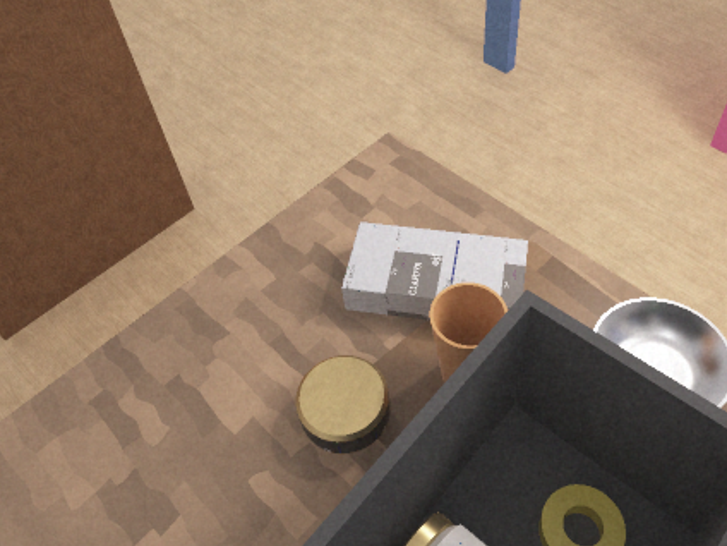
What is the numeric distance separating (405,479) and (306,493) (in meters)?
0.160

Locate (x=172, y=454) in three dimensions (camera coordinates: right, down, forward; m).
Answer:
(-0.175, 0.166, 0.675)

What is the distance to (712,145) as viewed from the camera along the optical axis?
6.014ft

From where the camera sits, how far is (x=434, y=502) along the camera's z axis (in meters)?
0.617

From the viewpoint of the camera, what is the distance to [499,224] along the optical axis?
799 mm

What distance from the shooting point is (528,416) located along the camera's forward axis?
660 mm

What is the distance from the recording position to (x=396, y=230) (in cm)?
75.3

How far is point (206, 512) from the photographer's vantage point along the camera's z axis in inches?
25.20

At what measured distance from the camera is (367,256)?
0.737 meters

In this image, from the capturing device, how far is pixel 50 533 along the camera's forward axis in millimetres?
643

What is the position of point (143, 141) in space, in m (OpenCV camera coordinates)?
(-0.501, -0.300, 1.623)

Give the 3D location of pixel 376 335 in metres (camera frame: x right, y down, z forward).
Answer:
(0.014, 0.063, 0.728)

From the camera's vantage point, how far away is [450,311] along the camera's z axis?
0.649 m

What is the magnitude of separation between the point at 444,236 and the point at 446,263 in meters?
0.036

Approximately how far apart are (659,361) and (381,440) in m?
0.275
